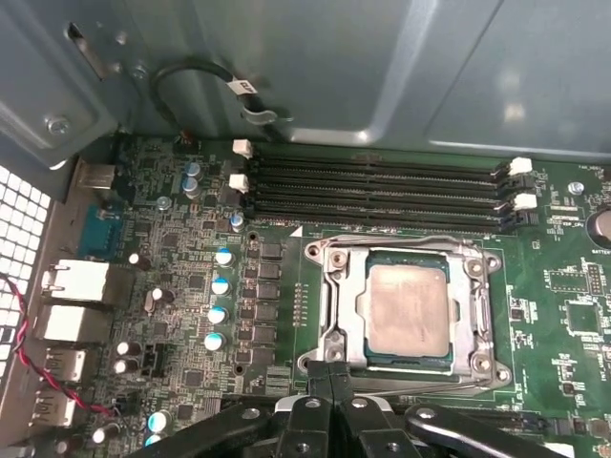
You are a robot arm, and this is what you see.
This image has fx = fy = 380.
[request] Less than 40 cm between the lens and the green motherboard @ (564,315)? True or false?
[reply] true
[request] Less than 41 cm between the lens and the spot at (589,151)? True or false?
[reply] true
[request] Less than 40 cm between the lens and the cpu cover @ (406,249)? True or false?
[reply] true
[request] Less than 10 cm between the lens and the spot at (537,393)? True or false?
[reply] false
